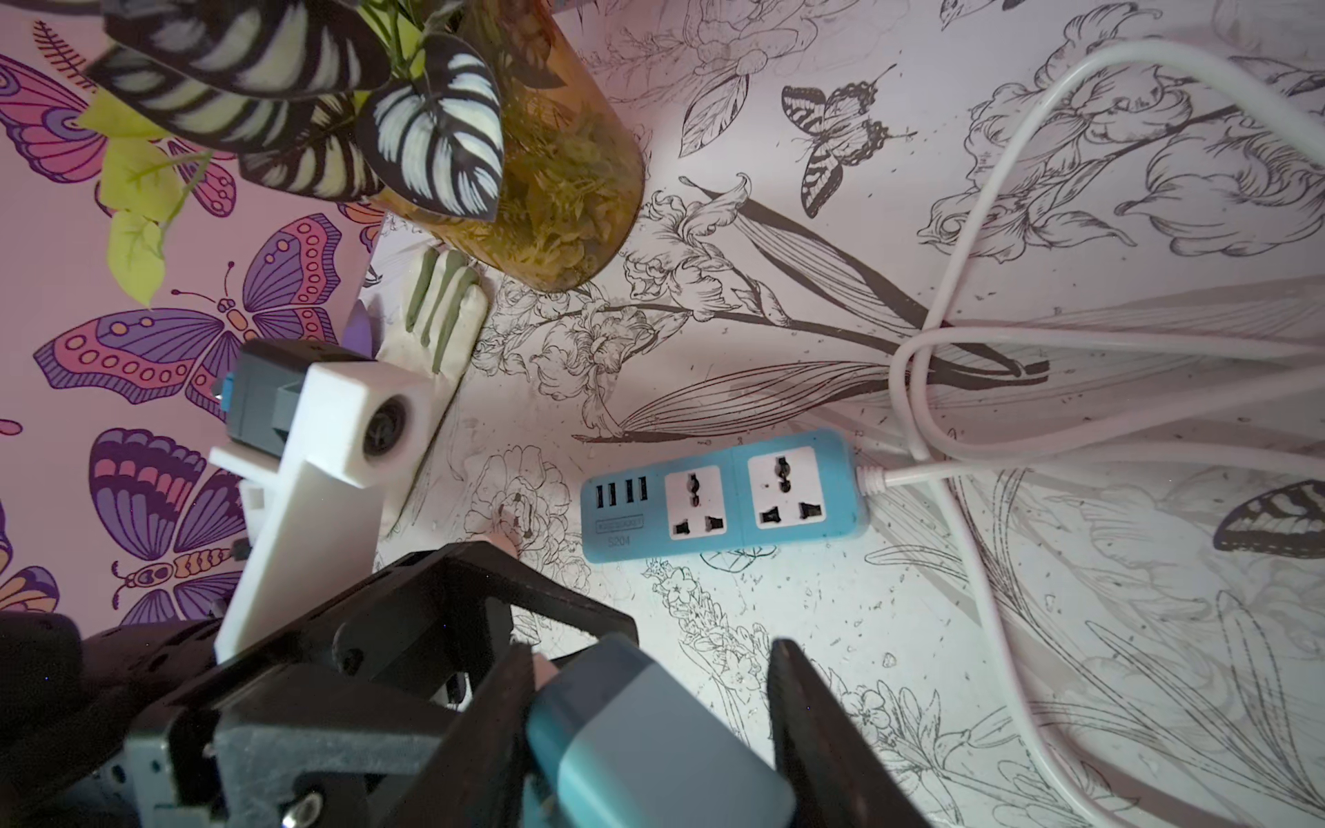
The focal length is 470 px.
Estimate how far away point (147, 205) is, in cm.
20.5
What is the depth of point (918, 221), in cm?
25.3
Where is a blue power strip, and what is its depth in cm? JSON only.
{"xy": [766, 493], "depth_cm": 23.2}
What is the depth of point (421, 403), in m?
0.154
